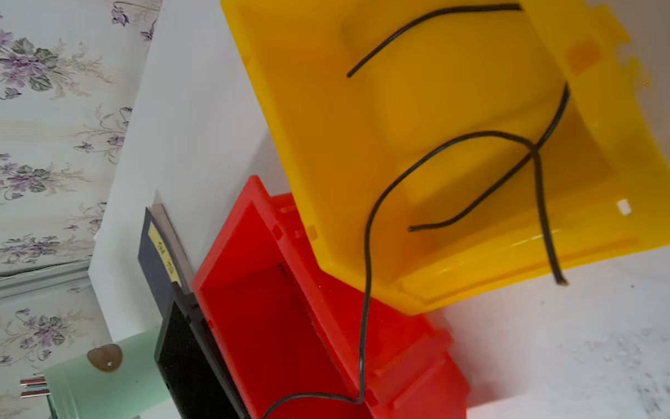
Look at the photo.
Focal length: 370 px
Q: Which of these is closer to the viewer: point (169, 360) or point (421, 281)?
A: point (421, 281)
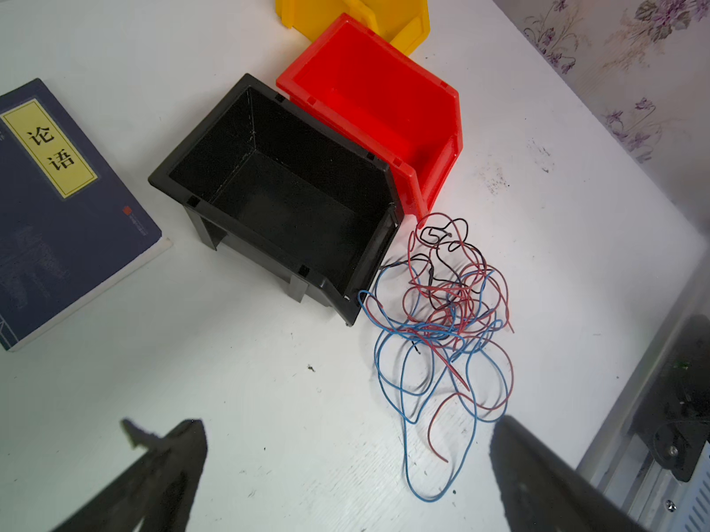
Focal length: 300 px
Q: Which of these is closer to the viewer: point (593, 268) or point (70, 309)?
A: point (70, 309)
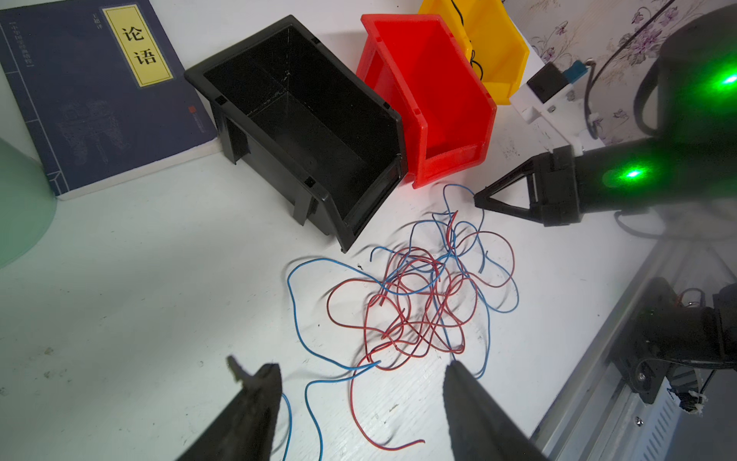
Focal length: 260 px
Q: Which of these is closer to the viewer: point (471, 176) or point (113, 445)?
A: point (113, 445)
